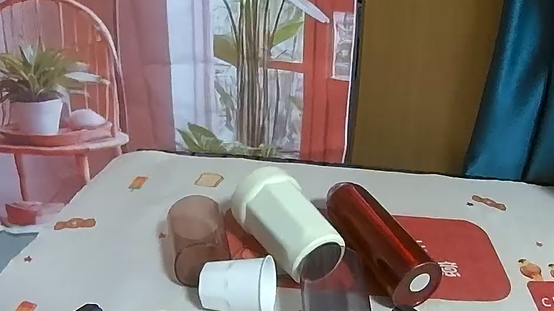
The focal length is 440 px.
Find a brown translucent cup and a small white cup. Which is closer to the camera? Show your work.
Brown translucent cup: pixel (195, 219), depth ≈ 48.9 cm
Small white cup: pixel (241, 287), depth ≈ 41.0 cm
Comparison: 41.0 < 48.9
Closer: small white cup
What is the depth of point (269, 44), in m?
0.85
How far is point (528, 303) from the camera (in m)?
0.43
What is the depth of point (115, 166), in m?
0.75
